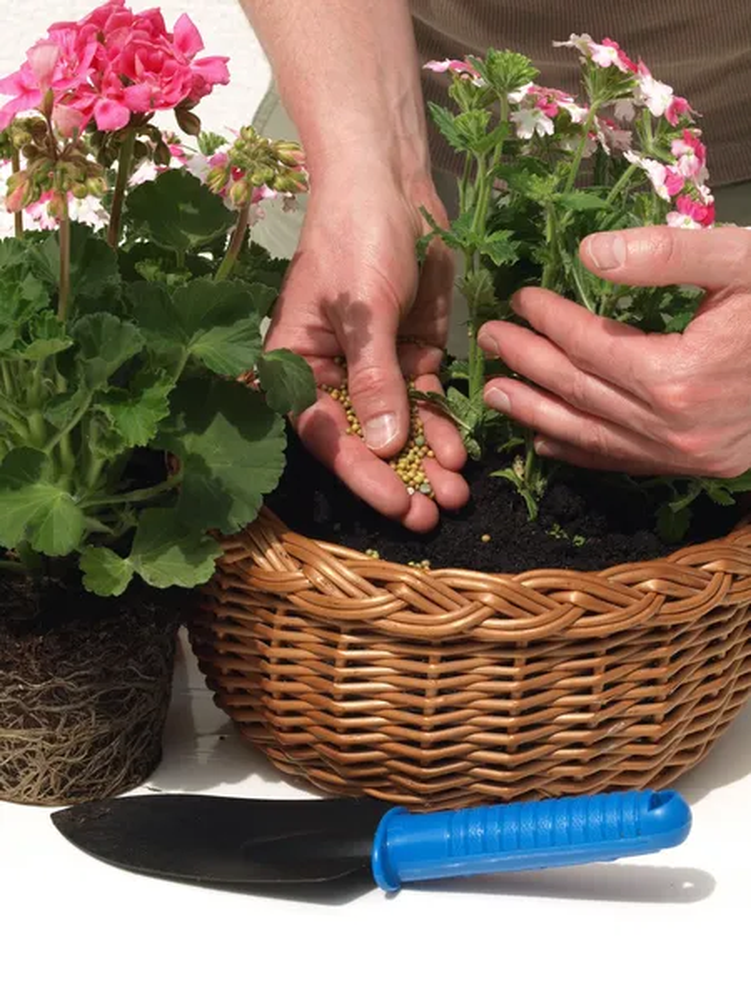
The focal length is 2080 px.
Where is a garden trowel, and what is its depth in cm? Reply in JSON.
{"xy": [362, 837], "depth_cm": 101.3}
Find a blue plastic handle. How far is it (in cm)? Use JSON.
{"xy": [526, 834], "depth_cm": 97.2}
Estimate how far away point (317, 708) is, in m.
1.037
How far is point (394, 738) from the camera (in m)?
1.032
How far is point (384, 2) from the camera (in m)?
1.257
